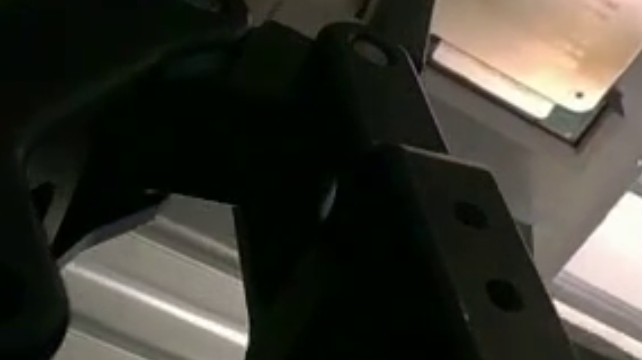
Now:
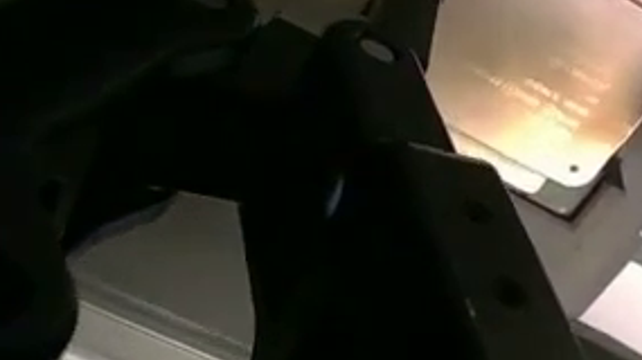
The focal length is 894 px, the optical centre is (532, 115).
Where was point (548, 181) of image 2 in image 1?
[556, 106]
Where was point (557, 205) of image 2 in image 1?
[564, 131]
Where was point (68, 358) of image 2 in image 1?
[110, 285]
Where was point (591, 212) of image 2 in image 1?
[594, 138]
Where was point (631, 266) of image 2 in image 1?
[629, 196]
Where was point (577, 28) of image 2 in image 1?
out of view
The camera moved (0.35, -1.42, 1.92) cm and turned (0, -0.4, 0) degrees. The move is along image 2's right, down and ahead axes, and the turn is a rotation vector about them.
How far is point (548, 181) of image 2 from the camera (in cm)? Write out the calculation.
In image 1: (556, 106)
Lens distortion: small
Without the rotation = (556, 106) rotated by (0, 0.4, 0) degrees = (562, 106)
Shift in y = 106 - 181 = -75 px
Pixels from centre = 106 - 115 = -9 px
Depth = (focal length * move down - pixels from centre * move ahead) / shift = (894 * (-1.42) - (-9) * 1.92) / (-75) = (-1269.48 - (-17.28)) / (-75) = -1252.2 / (-75) = 16.7 cm
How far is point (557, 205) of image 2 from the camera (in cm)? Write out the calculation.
In image 1: (564, 131)
Lens distortion: small
Without the rotation = (564, 131) rotated by (0, 0.4, 0) degrees = (570, 131)
Shift in y = 131 - 205 = -74 px
Pixels from centre = 131 - 115 = 16 px
Depth = (focal length * move down - pixels from centre * move ahead) / shift = (894 * (-1.42) - 16 * 1.92) / (-74) = (-1269.48 - 30.72) / (-74) = -1300.2 / (-74) = 17.6 cm
